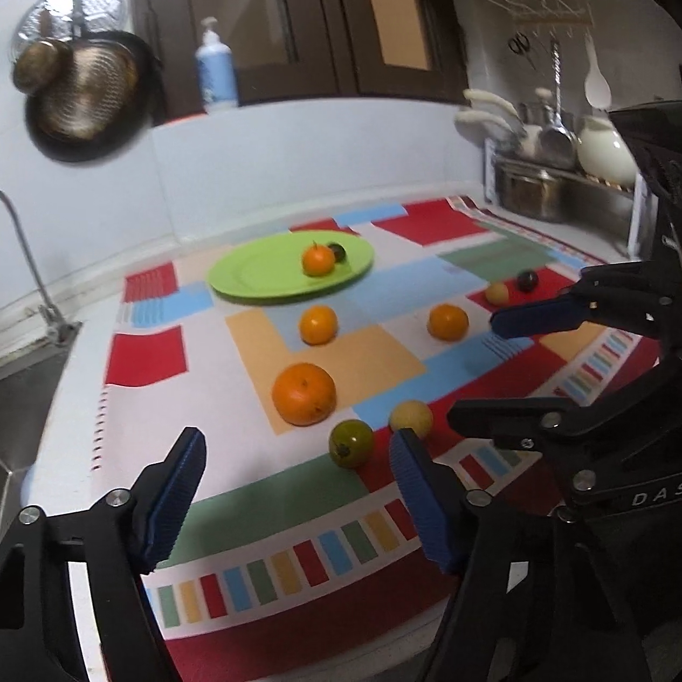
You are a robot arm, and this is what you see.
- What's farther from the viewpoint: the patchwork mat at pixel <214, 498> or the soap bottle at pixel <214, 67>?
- The soap bottle.
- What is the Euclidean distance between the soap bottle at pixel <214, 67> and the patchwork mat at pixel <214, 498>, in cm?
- 57.8 centimetres.
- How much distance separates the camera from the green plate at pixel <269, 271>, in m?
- 0.430 metres.
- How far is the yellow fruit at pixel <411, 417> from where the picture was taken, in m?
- 0.182 metres.
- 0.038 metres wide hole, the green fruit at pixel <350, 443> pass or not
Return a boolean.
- True
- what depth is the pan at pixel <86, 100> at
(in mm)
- 297 millimetres.
